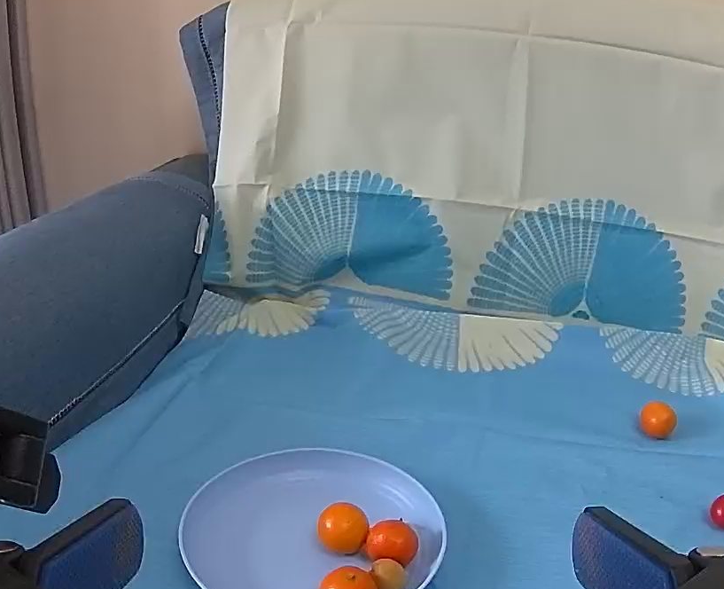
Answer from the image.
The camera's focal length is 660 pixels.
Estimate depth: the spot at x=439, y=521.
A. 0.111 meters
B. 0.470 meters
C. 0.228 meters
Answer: B.
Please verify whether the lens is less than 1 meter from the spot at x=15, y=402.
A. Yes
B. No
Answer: A.
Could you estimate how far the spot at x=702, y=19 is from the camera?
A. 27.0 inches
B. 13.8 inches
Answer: A.
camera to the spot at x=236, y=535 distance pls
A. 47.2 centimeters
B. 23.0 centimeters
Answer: A.
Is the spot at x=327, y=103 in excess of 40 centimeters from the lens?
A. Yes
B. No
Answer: A.
